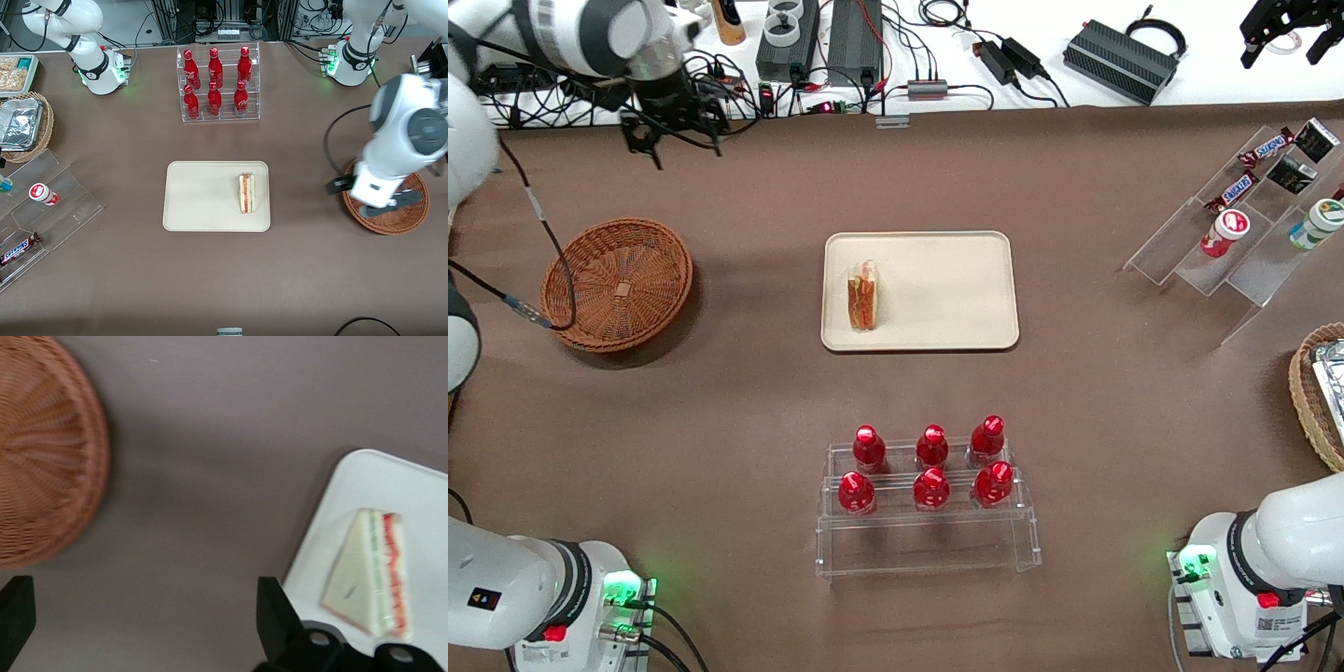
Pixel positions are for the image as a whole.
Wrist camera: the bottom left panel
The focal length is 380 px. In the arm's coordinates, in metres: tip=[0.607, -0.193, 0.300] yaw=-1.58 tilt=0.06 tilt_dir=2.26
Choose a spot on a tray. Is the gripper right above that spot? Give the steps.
Tray: at (438, 506)
Where the gripper would land: (177, 452)
Gap right in the image ≈ 0.315 m
Gap up in the image ≈ -0.067 m
Image right, in the arm's axes = (cos(yaw), sin(yaw)) = (cos(-1.58), sin(-1.58)) = (-0.009, -1.000)
Image up, in the arm's axes = (-sin(yaw), cos(yaw)) = (1.000, -0.009)
Move = gap right * image right + gap up * image up = 0.315 * (-0.009, -1.000) + (-0.067) * (1.000, -0.009) = (-0.070, -0.314) m
Target = tip + move = (0.607, -0.193) + (-0.070, -0.314) = (0.537, -0.507) m
Distance to move = sqrt((-0.070)^2 + (-0.314)^2) = 0.322 m
Lined up (within 0.02 m)? 0.322 >= 0.02, so no
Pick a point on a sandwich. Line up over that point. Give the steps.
Sandwich: at (370, 572)
Where the gripper would land: (177, 452)
Gap right in the image ≈ 0.209 m
Gap up in the image ≈ -0.121 m
Image right, in the arm's axes = (cos(yaw), sin(yaw)) = (cos(-1.58), sin(-1.58)) = (-0.009, -1.000)
Image up, in the arm's axes = (-sin(yaw), cos(yaw)) = (1.000, -0.009)
Move = gap right * image right + gap up * image up = 0.209 * (-0.009, -1.000) + (-0.121) * (1.000, -0.009) = (-0.123, -0.208) m
Target = tip + move = (0.607, -0.193) + (-0.123, -0.208) = (0.484, -0.401) m
Distance to move = sqrt((-0.123)^2 + (-0.208)^2) = 0.242 m
Lined up already (within 0.02 m)? 0.242 >= 0.02, so no
